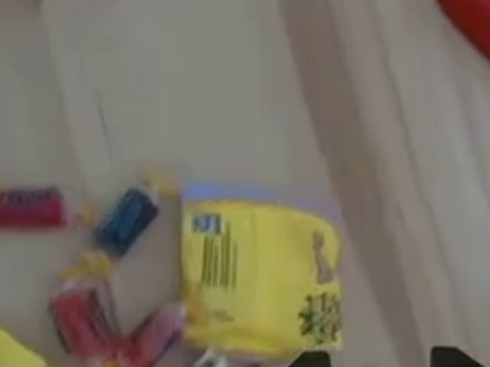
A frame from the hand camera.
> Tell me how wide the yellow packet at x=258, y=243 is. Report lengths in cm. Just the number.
7.0
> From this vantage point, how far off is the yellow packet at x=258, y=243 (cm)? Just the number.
31.3
